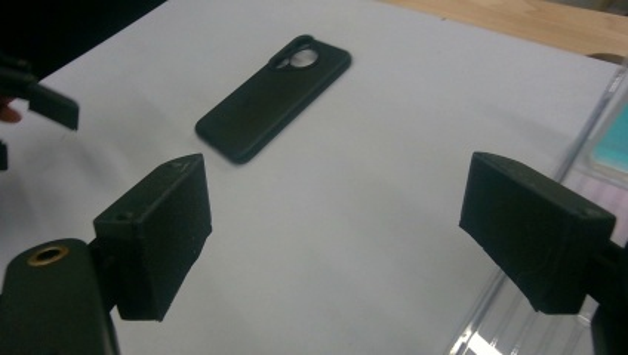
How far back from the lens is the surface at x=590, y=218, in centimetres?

Roughly 6.1 centimetres from the viewpoint.

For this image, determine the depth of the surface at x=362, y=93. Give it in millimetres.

It's 306 millimetres away.

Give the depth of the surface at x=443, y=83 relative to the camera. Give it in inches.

The surface at x=443, y=83 sits about 11.5 inches away.

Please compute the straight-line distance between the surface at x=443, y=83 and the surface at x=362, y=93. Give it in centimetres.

About 7.4 centimetres.

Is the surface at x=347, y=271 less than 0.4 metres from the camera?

yes

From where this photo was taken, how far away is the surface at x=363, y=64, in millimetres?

That's 330 millimetres.

